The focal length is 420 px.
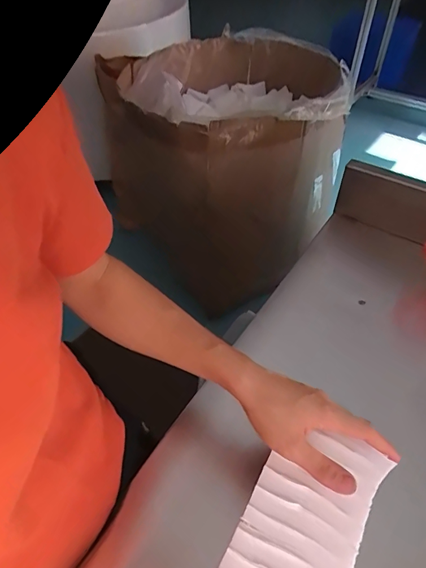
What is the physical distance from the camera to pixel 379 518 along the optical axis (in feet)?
1.562

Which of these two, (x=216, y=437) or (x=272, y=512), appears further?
(x=216, y=437)

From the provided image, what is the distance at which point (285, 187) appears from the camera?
4.749 ft

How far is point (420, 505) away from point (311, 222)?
1172 millimetres

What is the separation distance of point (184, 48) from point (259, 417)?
1576 millimetres

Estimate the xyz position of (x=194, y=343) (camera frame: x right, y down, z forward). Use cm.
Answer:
(-1.9, 6.0, 42.5)

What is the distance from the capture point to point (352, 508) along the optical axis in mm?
362

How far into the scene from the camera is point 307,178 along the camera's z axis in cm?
143.8

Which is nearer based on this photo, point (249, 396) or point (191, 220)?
point (249, 396)

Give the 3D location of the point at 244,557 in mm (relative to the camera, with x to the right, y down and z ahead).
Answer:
(26, 223, 339)

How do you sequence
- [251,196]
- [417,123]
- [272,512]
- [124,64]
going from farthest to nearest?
[417,123] > [124,64] > [251,196] > [272,512]

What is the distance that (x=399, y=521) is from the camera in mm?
472

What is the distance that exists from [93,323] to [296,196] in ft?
3.869

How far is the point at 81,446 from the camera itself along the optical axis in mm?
367

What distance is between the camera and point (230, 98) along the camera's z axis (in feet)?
5.414

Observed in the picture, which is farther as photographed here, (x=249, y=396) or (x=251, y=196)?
(x=251, y=196)

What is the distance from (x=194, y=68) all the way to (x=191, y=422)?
156.3 cm

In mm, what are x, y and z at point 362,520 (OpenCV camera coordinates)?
(129, 204, 358)

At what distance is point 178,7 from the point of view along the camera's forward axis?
2.210 metres

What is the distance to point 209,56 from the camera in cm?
170.1

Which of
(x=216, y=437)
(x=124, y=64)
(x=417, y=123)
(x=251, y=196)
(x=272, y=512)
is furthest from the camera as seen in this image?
(x=417, y=123)

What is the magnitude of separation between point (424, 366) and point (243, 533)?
1.248ft

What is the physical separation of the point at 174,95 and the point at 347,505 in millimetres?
1177
